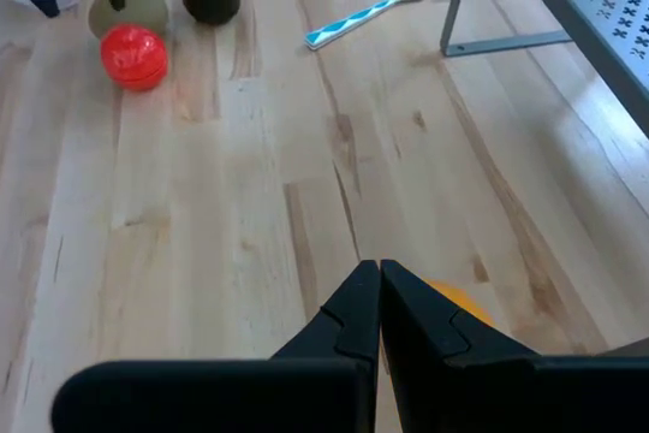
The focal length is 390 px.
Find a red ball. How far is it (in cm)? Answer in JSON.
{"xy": [132, 49], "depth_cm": 33.3}
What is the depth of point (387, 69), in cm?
38.0
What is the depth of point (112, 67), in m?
0.334
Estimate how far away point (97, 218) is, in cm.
29.4
